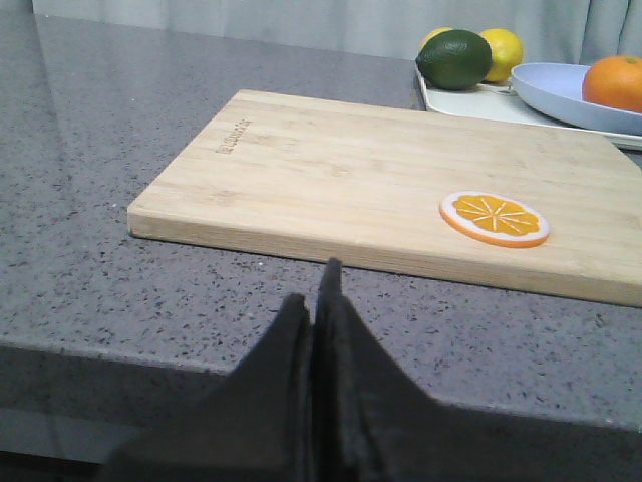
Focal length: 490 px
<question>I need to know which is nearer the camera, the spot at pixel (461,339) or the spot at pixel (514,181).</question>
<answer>The spot at pixel (461,339)</answer>
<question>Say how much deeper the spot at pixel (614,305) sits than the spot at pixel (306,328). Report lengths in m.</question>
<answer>About 0.133 m</answer>
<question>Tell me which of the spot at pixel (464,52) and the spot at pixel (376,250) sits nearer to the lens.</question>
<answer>The spot at pixel (376,250)</answer>
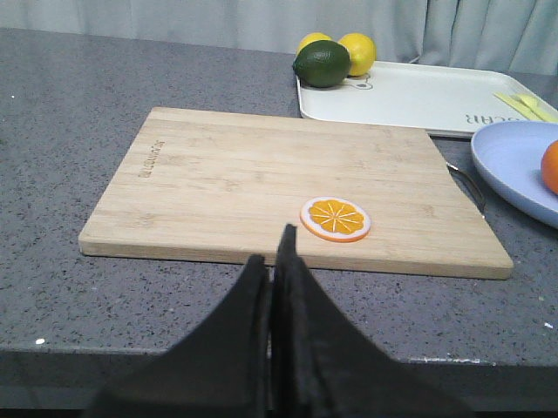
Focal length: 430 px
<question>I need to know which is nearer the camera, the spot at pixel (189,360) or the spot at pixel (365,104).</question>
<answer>The spot at pixel (189,360)</answer>
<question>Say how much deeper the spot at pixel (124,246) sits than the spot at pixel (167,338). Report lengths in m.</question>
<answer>About 0.047 m</answer>
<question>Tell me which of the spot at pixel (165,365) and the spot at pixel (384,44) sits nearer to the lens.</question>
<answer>The spot at pixel (165,365)</answer>
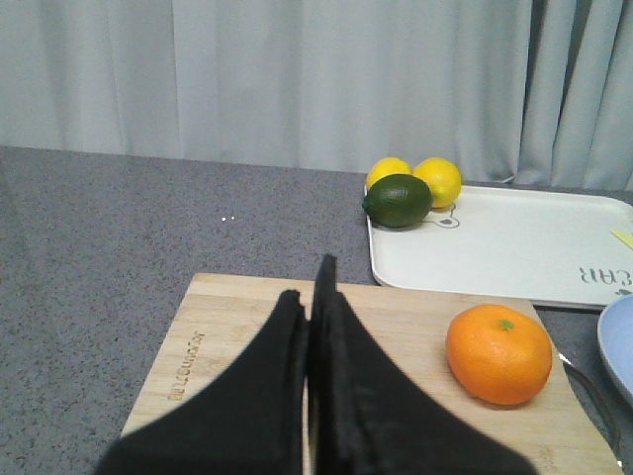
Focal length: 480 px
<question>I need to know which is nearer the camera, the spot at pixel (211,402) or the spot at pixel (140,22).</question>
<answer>The spot at pixel (211,402)</answer>
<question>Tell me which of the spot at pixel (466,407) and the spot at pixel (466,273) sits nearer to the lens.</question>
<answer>The spot at pixel (466,407)</answer>
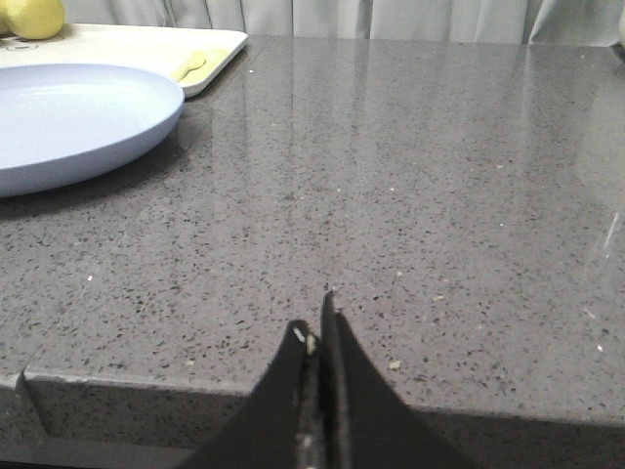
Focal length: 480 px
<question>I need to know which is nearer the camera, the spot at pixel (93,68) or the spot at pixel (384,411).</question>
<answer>The spot at pixel (384,411)</answer>
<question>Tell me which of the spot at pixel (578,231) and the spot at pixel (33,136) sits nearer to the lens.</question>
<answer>The spot at pixel (578,231)</answer>
